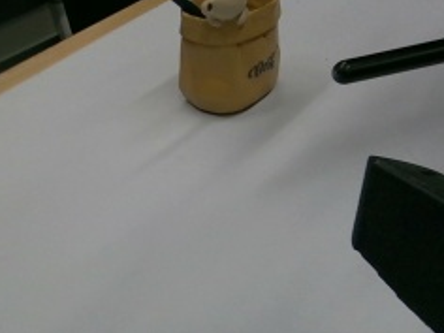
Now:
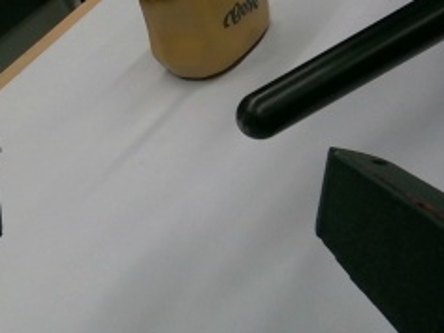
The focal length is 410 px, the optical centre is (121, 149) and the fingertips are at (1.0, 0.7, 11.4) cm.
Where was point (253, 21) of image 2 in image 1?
[267, 78]
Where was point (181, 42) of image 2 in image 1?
[210, 81]
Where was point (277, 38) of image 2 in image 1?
[281, 95]
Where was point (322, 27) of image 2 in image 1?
[319, 94]
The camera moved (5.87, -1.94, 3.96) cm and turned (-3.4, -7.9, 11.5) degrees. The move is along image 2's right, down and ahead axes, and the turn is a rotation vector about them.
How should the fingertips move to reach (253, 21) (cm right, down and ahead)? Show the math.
In image 1: (267, 78)
Lens distortion: small
Without the rotation = (267, 78) rotated by (3.4, 7.9, -11.5) degrees = (315, 12)
Parallax in x = 315 - 253 = 62 px
Pixels from centre = 315 - 121 = 194 px
Depth = (focal length * move right - pixels from centre * move ahead) / parallax = (410 * 5.87 - 194 * 3.96) / 62 = (2406.7 - 768.24) / 62 = 1638.46 / 62 = 26.4 cm
Right of the camera = (x - centre x) * depth / focal length = (253 - 121) * 26.4 / 410 = 8.5 cm
Down from the camera = (y - centre y) * depth / focal length = (21 - 149) * 26.4 / 410 = -8.2 cm
From the fingertips = (right, down, depth) - fingertips = (8.5, -8.2, 26.4) - (1.0, 0.7, 11.4) = (7.5, -8.9, 15.0) cm
Between the fingers? no
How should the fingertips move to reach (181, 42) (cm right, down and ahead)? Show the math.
In image 1: (210, 81)
Lens distortion: small
Without the rotation = (210, 81) rotated by (3.4, 7.9, -11.5) degrees = (254, 30)
Parallax in x = 254 - 181 = 73 px
Pixels from centre = 254 - 121 = 133 px
Depth = (focal length * move right - pixels from centre * move ahead) / parallax = (410 * 5.87 - 133 * 3.96) / 73 = (2406.7 - 526.68) / 73 = 1880.02 / 73 = 25.8 cm
Right of the camera = (x - centre x) * depth / focal length = (181 - 121) * 25.8 / 410 = 3.8 cm
Down from the camera = (y - centre y) * depth / focal length = (42 - 149) * 25.8 / 410 = -6.7 cm
From the fingertips = (right, down, depth) - fingertips = (3.8, -6.7, 25.8) - (1.0, 0.7, 11.4) = (2.8, -7.4, 14.4) cm
Between the fingers? no
